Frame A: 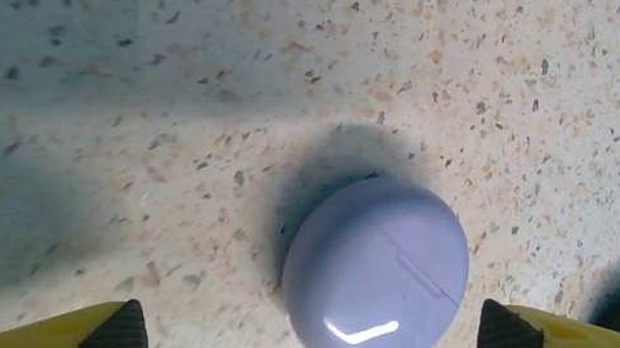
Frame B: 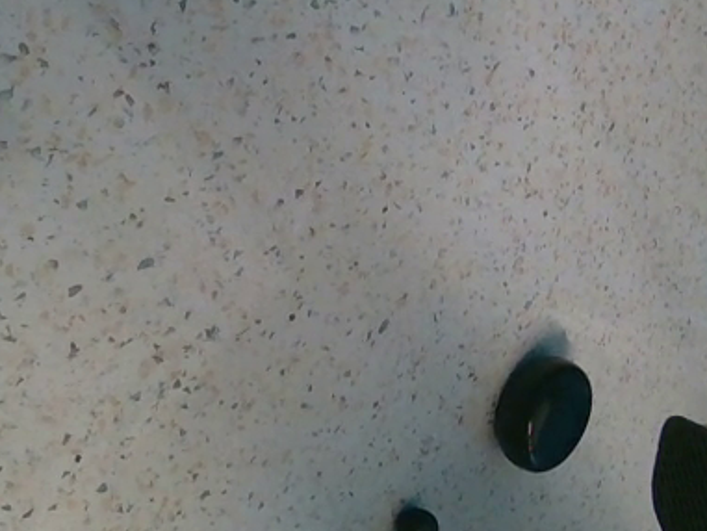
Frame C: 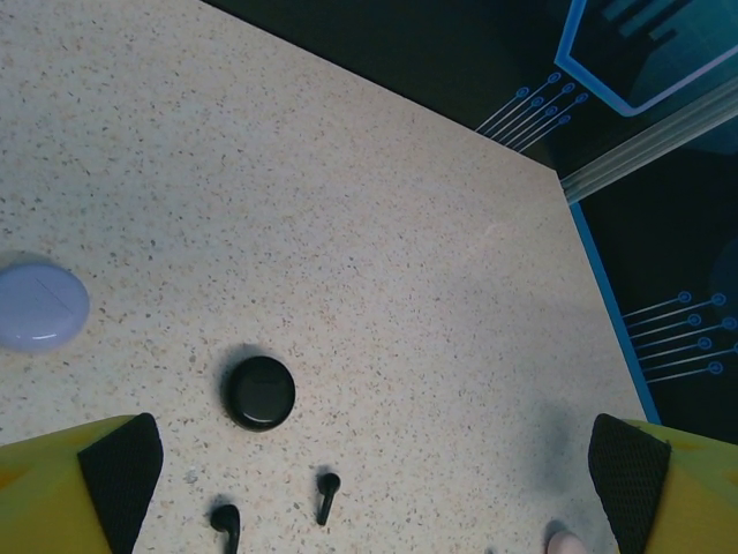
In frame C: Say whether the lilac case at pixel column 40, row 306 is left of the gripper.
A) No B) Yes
B) Yes
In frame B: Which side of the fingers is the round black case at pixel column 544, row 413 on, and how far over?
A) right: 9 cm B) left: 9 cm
A) right: 9 cm
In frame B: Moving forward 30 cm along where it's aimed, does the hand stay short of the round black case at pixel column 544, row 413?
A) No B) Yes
A) No
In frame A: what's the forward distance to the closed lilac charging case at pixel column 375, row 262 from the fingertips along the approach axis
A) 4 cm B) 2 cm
B) 2 cm
